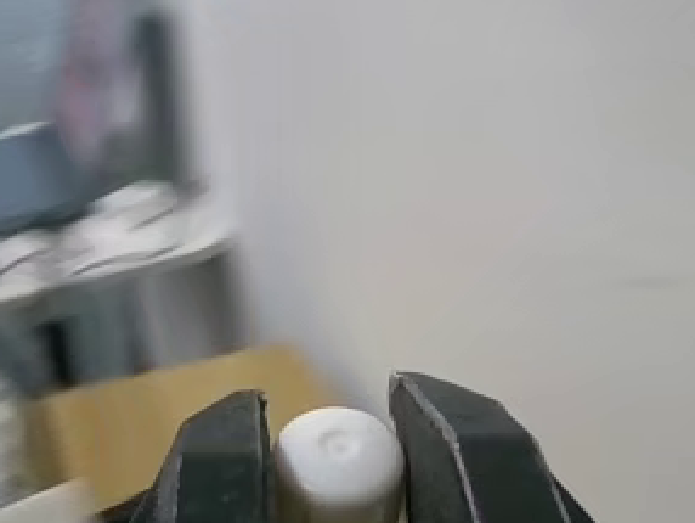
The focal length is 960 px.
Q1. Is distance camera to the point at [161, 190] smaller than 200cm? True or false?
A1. True

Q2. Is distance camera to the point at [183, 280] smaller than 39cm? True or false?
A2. False

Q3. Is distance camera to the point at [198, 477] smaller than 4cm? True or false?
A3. False

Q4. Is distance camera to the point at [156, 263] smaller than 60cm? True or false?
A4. False

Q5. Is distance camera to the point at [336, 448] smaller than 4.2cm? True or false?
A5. False

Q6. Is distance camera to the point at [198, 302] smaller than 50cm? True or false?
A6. False

